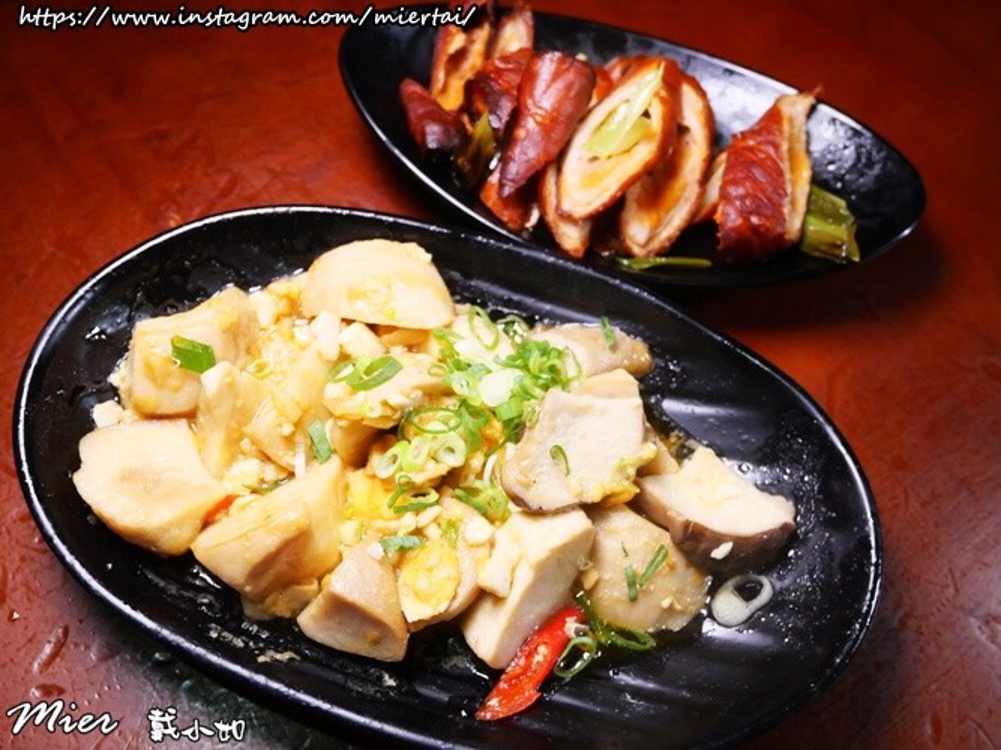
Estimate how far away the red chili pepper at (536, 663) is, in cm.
23.8
